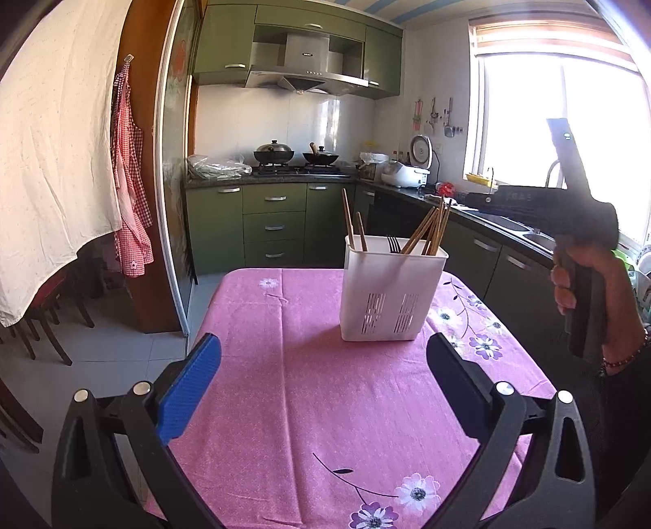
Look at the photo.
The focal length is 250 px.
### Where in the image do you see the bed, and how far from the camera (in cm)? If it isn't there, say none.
none

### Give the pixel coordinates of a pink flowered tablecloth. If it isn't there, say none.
(309, 411)

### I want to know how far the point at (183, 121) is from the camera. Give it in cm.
It's about 135.4 cm away.

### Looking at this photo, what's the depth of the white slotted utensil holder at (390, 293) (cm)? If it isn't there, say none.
34.4 cm or so.

